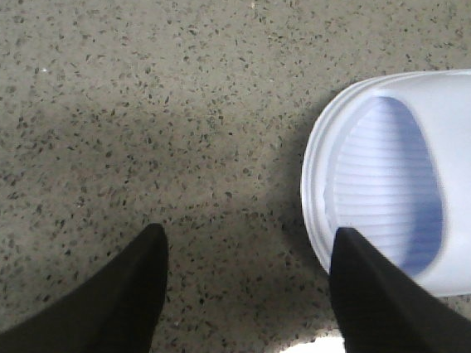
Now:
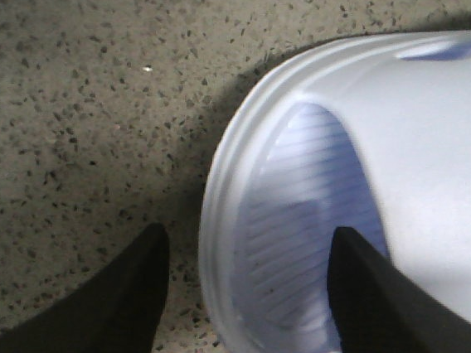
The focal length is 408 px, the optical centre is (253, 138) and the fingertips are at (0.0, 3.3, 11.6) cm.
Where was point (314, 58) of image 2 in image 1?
[385, 77]
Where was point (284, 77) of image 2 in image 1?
[364, 84]
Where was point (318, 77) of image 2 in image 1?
[389, 82]
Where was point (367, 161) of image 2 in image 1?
[427, 131]
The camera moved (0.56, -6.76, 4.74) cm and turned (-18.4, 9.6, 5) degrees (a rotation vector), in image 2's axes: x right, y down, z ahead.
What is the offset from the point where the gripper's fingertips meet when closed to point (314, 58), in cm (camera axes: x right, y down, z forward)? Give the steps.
Same point in image 1: (385, 77)
Lens distortion: small
With the camera's turn undone = (385, 77) rotated by (18.4, -9.6, -5) degrees = (310, -73)
Parallax in y = -73 - 58 = -131 px
Pixels from centre = -73 - 138 = -211 px
Depth = (focal length * move down - pixels from centre * move ahead) / parallax = (408 * (-6.76) - (-211) * 4.74) / (-131) = (-2758.08 - (-1000.14)) / (-131) = -1757.94 / (-131) = 13.4 cm
Right of the camera = (x - centre x) * depth / focal length = (314 - 253) * 13.4 / 408 = 2.0 cm
Down from the camera = (y - centre y) * depth / focal length = (58 - 138) * 13.4 / 408 = -2.6 cm
Offset = (right, down, depth) - fingertips = (2.0, -2.6, 13.4) - (0.0, 3.3, 11.6) = (2.0, -5.9, 1.8) cm
If I closed now, would that point be between the fingertips? no
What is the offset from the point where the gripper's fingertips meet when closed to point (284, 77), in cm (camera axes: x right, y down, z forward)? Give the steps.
Same point in image 1: (364, 84)
Lens distortion: small
With the camera's turn undone = (364, 84) rotated by (18.4, -9.6, -5) degrees = (289, -64)
Parallax in y = -64 - 77 = -141 px
Pixels from centre = -64 - 138 = -202 px
Depth = (focal length * move down - pixels from centre * move ahead) / parallax = (408 * (-6.76) - (-202) * 4.74) / (-141) = (-2758.08 - (-957.48)) / (-141) = -1800.6 / (-141) = 12.8 cm
Right of the camera = (x - centre x) * depth / focal length = (284 - 253) * 12.8 / 408 = 1.0 cm
Down from the camera = (y - centre y) * depth / focal length = (77 - 138) * 12.8 / 408 = -1.9 cm
Offset = (right, down, depth) - fingertips = (1.0, -1.9, 12.8) - (0.0, 3.3, 11.6) = (1.0, -5.2, 1.2) cm
If I closed now, would that point be between the fingertips? no
